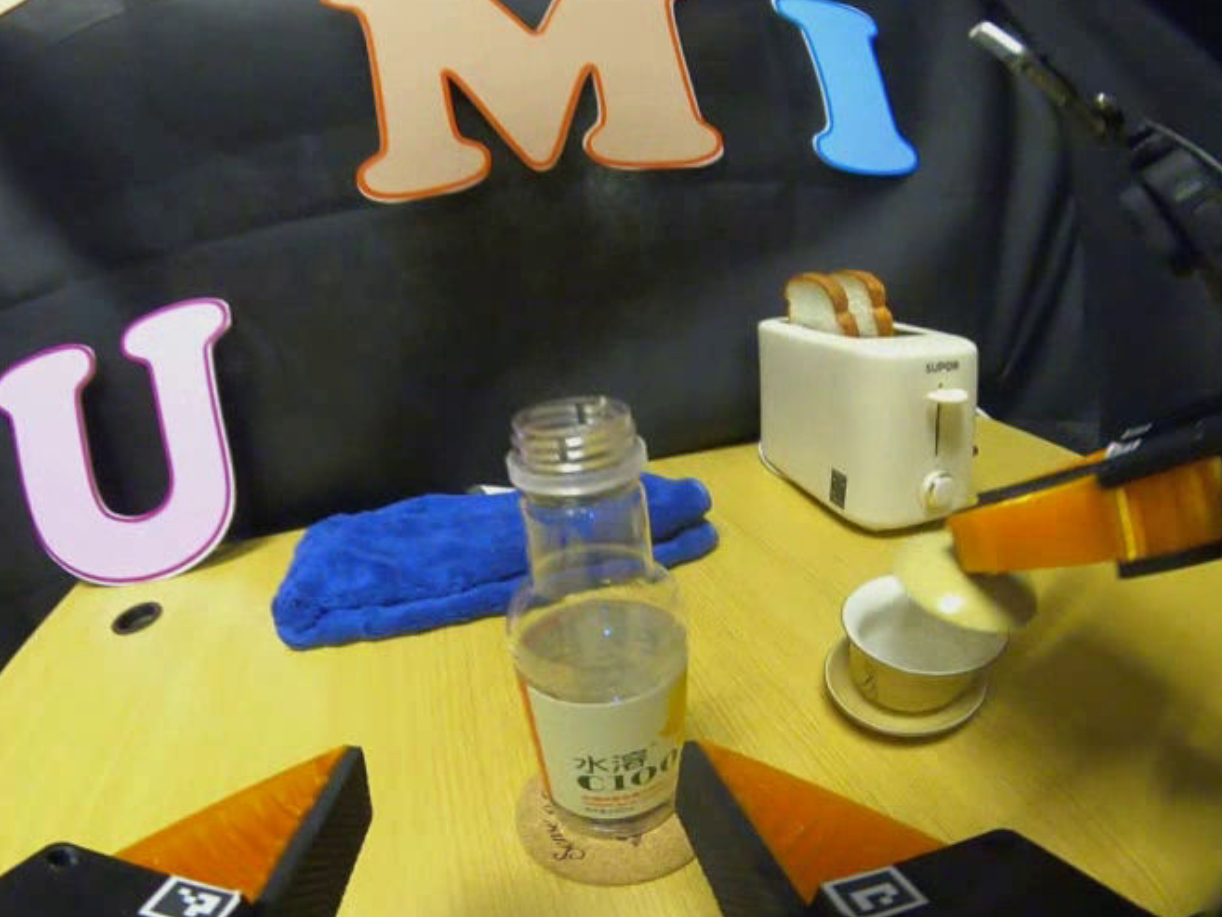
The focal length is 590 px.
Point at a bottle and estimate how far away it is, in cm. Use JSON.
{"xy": [590, 620], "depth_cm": 16.2}
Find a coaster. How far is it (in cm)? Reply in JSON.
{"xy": [607, 862], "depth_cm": 20.2}
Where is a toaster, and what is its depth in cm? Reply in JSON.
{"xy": [863, 397], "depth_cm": 38.3}
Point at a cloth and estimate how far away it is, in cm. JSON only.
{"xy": [417, 564], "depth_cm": 44.3}
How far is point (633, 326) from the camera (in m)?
0.563
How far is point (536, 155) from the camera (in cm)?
45.2
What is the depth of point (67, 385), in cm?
45.9
